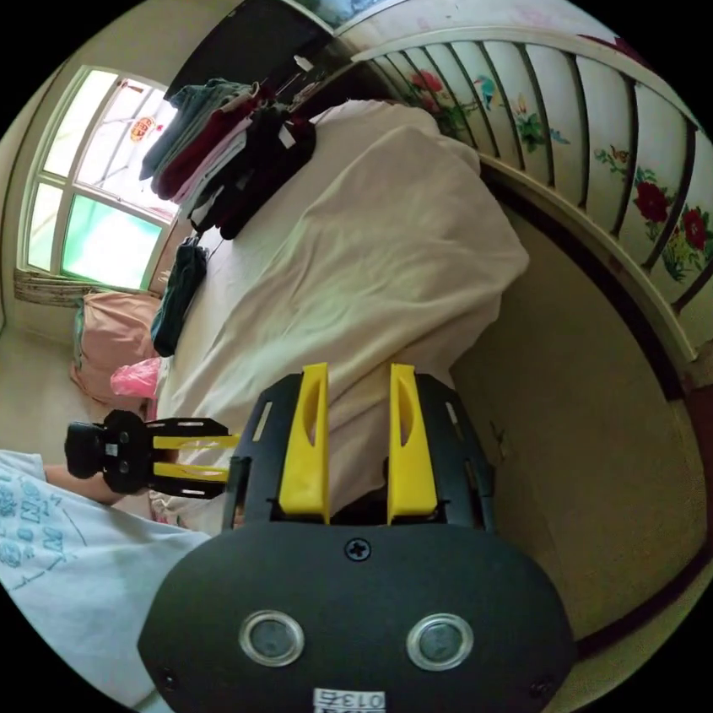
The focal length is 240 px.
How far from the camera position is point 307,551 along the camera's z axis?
4.2cm

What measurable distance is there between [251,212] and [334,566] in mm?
864

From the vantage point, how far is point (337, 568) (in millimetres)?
39

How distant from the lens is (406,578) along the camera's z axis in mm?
37

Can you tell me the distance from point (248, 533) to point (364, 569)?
0.097ft

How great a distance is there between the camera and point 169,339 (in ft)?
2.840

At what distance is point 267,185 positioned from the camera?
575mm

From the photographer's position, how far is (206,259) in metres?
0.900

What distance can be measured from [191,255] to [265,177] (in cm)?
50.1

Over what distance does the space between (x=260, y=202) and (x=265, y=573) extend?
33.04 inches

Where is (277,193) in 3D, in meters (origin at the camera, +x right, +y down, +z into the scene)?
(-0.230, -0.483, 0.584)

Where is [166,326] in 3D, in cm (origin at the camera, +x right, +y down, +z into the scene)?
(-82.9, -14.5, 83.4)

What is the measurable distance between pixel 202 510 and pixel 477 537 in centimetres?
66.2

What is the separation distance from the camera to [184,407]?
57.6 centimetres

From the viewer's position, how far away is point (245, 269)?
551 millimetres

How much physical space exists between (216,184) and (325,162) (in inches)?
14.34

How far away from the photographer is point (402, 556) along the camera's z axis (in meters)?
0.041

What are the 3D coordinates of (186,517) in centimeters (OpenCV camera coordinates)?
(-52.7, 49.0, 50.8)
